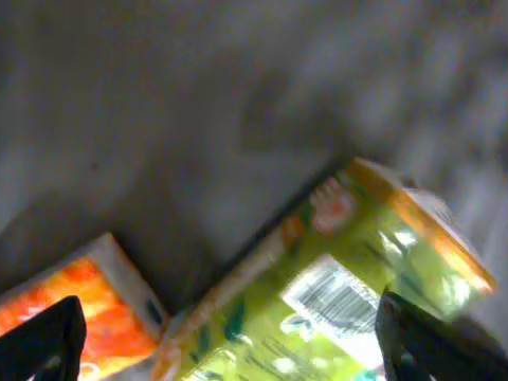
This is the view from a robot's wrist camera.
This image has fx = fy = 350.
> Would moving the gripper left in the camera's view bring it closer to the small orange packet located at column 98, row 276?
Yes.
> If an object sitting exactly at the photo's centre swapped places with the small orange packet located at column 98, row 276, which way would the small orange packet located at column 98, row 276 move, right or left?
Right.
